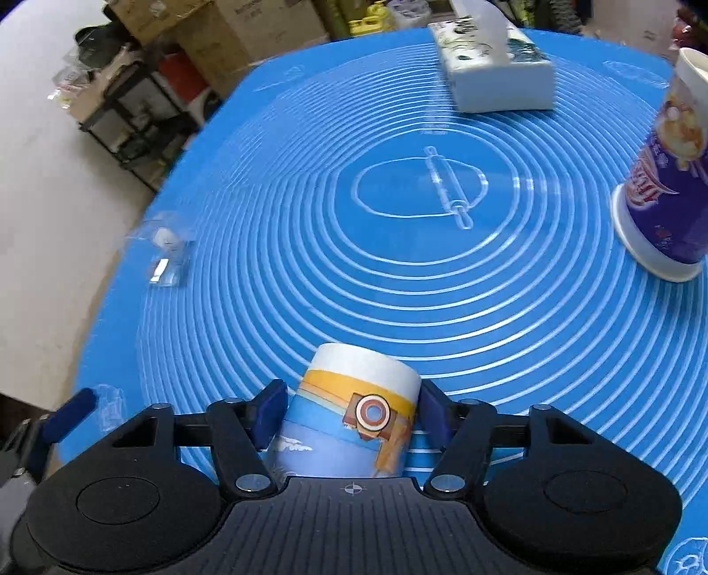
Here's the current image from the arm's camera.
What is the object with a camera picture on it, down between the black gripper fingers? A paper cup, upside down
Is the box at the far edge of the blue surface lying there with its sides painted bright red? No, its sides are white
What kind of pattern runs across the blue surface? Thin white concentric rings
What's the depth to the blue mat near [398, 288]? Roughly 7.6 inches.
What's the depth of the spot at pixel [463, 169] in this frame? Roughly 8.4 inches.
